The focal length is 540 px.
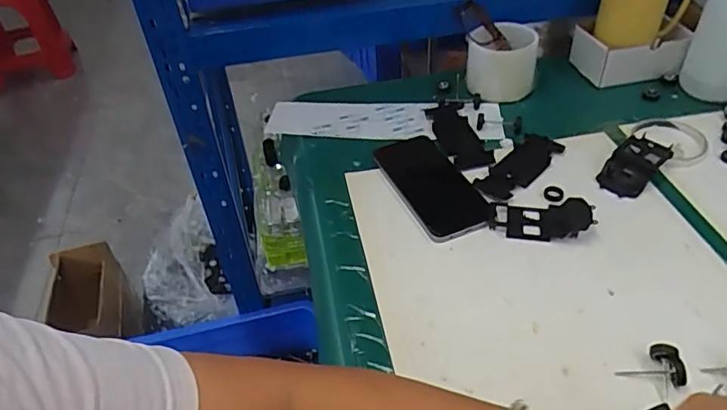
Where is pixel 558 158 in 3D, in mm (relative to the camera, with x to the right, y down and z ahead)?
(221, -53, 615)

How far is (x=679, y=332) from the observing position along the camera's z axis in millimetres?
440

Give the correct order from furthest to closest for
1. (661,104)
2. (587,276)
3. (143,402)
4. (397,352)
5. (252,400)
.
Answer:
(661,104) → (587,276) → (397,352) → (252,400) → (143,402)

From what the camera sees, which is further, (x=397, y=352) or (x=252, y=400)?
(x=397, y=352)

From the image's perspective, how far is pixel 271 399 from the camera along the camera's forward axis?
317 mm

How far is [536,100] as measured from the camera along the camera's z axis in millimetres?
711

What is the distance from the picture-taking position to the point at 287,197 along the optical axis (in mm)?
983

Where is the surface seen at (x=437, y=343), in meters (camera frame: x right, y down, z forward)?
(0.061, 0.114, 0.447)

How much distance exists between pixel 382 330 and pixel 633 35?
1.793 feet

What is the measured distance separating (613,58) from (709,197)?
24.2 cm

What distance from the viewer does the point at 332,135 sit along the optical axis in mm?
694

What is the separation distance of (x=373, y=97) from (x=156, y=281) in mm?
750

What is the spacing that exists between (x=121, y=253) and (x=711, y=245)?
4.983ft

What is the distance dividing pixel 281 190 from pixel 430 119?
0.40 meters

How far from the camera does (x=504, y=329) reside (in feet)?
1.49

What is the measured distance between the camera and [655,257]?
50.6cm

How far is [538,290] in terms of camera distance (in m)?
0.48

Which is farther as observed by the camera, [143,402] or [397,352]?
[397,352]

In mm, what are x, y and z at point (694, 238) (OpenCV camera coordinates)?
(317, 32, 520)

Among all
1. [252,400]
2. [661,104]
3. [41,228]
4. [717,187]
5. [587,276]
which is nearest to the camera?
[252,400]

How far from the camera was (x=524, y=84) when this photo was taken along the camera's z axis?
0.71m

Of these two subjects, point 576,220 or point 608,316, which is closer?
point 608,316

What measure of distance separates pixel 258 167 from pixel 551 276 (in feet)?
2.38
